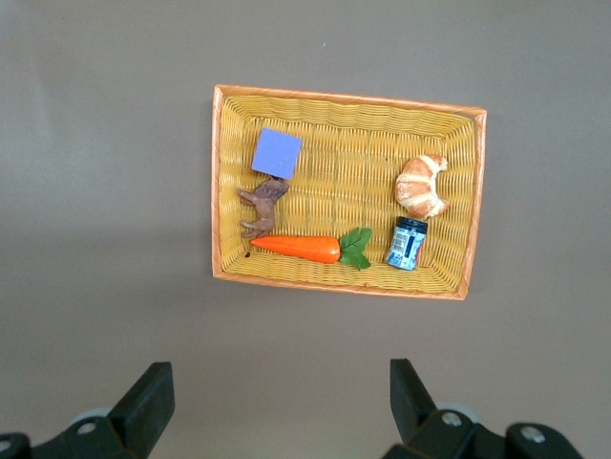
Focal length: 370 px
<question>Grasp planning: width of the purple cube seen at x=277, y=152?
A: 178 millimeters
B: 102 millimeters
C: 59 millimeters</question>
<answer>C</answer>
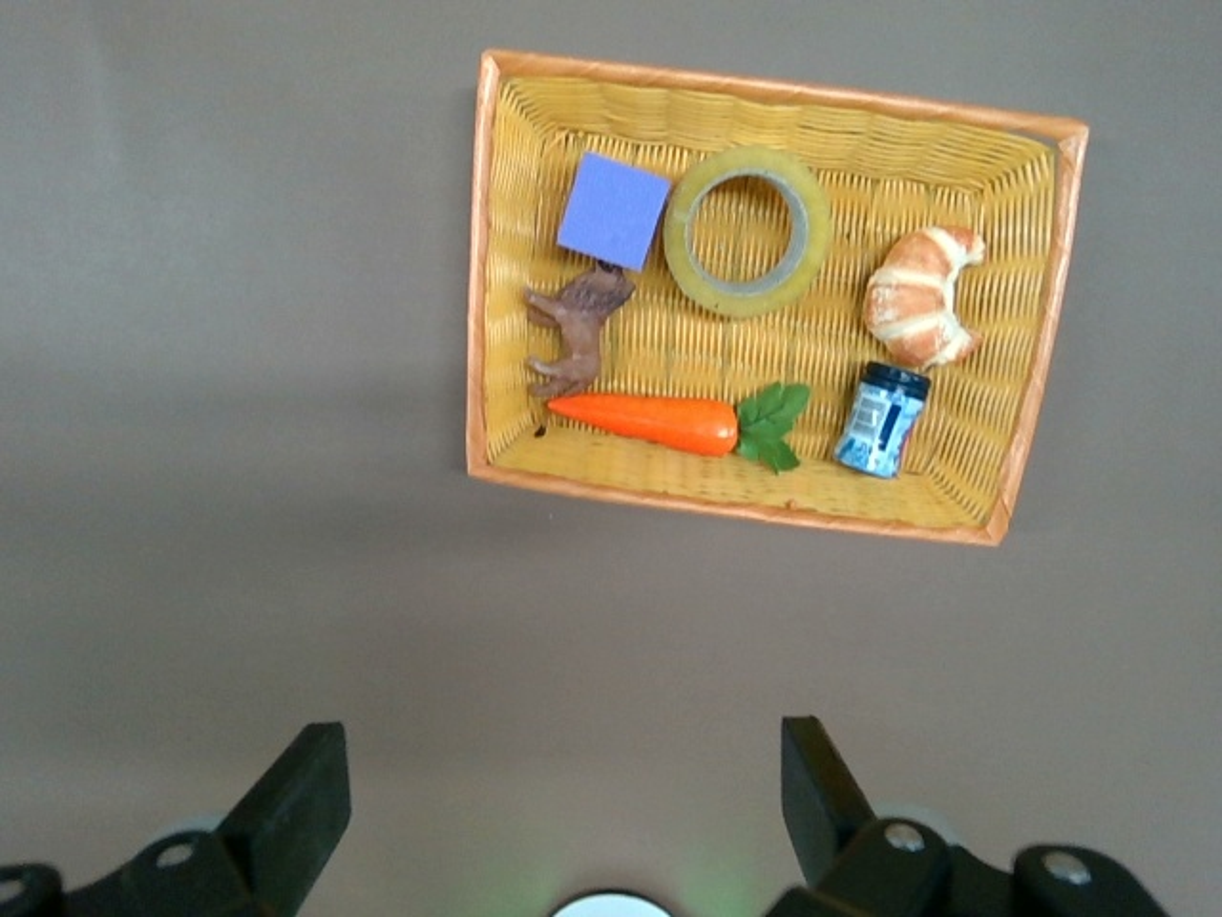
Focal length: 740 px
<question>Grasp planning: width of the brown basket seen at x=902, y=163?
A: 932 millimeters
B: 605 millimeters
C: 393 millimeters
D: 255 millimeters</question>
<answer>C</answer>
